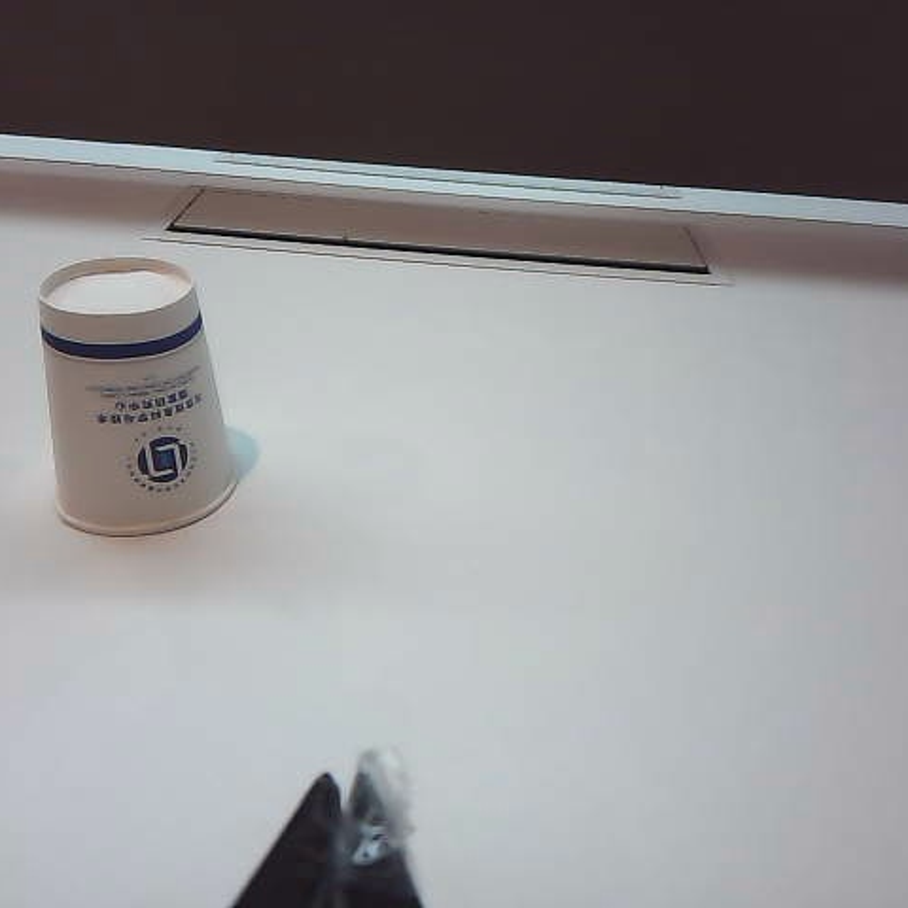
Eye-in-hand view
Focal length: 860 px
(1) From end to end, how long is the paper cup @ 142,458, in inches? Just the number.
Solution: 4.1
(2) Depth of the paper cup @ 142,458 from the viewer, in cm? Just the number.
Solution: 31.5
